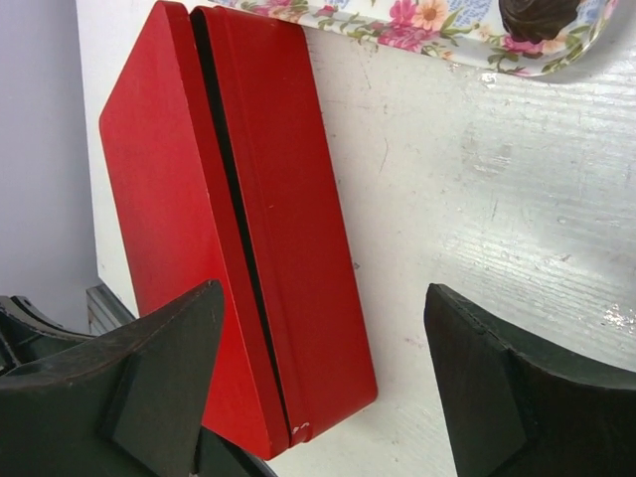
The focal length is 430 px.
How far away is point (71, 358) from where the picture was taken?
83 mm

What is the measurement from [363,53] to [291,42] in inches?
1.84

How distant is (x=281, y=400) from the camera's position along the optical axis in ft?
0.746

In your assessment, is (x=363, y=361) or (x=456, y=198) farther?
(x=363, y=361)

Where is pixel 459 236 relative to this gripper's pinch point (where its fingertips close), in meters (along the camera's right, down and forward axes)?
(0.067, -0.019, 0.058)

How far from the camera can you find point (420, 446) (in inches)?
9.70

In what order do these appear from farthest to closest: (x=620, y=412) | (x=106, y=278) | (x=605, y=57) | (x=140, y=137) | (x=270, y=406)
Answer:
(x=106, y=278), (x=140, y=137), (x=270, y=406), (x=605, y=57), (x=620, y=412)

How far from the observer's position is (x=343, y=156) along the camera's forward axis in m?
0.257

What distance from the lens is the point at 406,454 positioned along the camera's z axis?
0.839 feet

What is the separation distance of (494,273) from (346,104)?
0.411 ft

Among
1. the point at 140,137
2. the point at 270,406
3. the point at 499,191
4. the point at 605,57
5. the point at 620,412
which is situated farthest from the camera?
the point at 140,137

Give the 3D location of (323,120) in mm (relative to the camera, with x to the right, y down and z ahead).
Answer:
(4, -72, 265)

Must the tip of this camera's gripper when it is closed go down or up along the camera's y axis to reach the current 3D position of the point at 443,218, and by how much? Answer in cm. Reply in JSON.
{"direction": "up", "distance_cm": 2.8}

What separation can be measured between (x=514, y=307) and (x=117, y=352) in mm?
167

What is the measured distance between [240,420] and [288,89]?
0.619ft

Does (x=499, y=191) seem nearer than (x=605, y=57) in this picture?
No

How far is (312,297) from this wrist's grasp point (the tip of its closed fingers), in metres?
0.095

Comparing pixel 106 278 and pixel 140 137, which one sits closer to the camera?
pixel 140 137

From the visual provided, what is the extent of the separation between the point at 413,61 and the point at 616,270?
5.16 inches

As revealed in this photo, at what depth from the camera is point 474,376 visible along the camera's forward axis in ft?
0.322

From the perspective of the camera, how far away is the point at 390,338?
0.251m

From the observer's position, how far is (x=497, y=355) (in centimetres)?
8.5

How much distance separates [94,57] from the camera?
551 mm

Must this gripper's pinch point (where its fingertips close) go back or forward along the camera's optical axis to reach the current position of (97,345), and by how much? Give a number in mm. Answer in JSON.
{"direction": "back", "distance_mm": 58}

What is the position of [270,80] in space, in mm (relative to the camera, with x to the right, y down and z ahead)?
(-26, -89, 243)

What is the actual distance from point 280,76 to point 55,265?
0.614 m

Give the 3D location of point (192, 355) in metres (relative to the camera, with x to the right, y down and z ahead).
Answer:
(-0.034, 0.031, 0.116)
